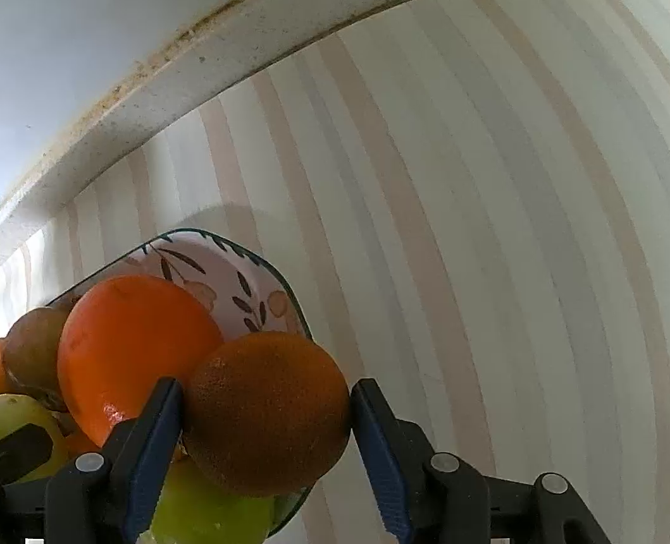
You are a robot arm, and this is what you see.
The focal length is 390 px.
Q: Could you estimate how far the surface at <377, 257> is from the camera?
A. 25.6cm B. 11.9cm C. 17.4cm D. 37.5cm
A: C
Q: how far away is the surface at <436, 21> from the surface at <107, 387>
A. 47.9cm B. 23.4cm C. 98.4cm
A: B
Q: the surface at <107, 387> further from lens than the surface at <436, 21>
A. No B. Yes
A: A
